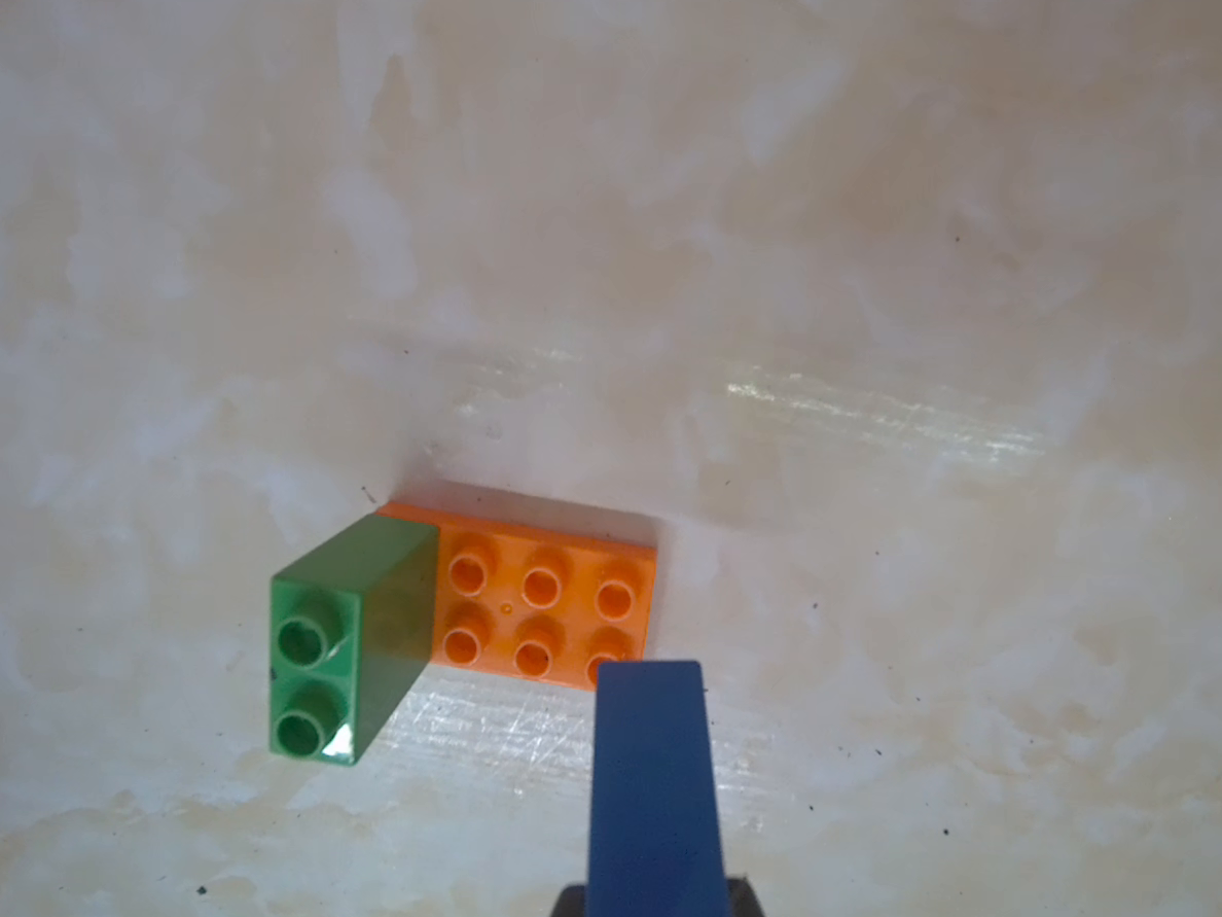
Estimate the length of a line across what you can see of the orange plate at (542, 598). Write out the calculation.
Real span ≈ 3.2 cm
Opposite edges: (496, 672), (522, 526)
Span in the image = √((522 − 496)² + (672 − 526)²) = 148 px
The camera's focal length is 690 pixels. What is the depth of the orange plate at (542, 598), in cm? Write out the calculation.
Distance = focal length × real span ÷ span in the image = 690 × 3.2 ÷ 148 = 14.9 cm
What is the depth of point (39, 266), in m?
0.152
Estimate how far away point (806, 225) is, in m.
0.145
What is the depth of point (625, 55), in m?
0.139
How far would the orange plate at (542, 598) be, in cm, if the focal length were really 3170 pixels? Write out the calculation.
Distance = focal length × real span ÷ span in the image = 3170 × 3.2 ÷ 148 = 68.5 cm
